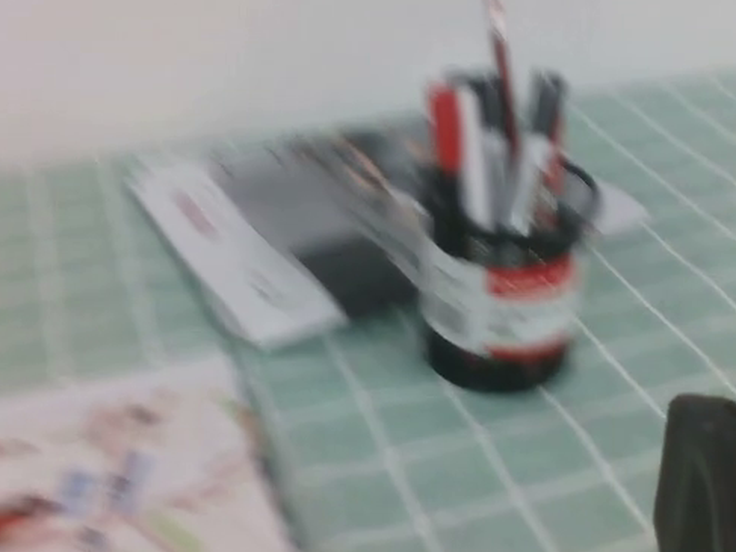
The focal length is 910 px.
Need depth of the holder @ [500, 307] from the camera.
45.9 centimetres
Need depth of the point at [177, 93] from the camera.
68.4 centimetres
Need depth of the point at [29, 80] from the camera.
65.3 centimetres
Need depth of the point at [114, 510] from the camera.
40.4 centimetres
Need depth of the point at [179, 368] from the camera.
49.5 centimetres
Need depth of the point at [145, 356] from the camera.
51.9 centimetres
